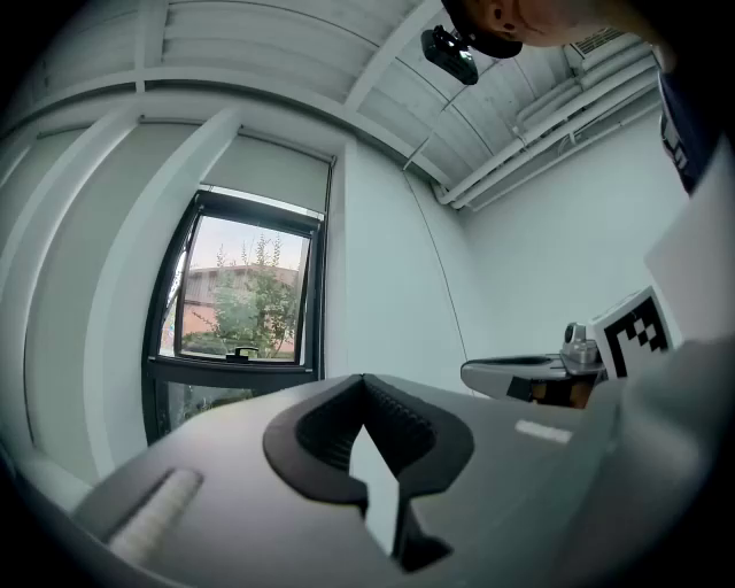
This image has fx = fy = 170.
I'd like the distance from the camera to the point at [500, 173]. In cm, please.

118

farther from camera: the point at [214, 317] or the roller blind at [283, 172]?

roller blind at [283, 172]

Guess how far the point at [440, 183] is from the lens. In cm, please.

158

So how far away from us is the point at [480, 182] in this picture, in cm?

135

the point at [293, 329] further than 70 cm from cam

Yes

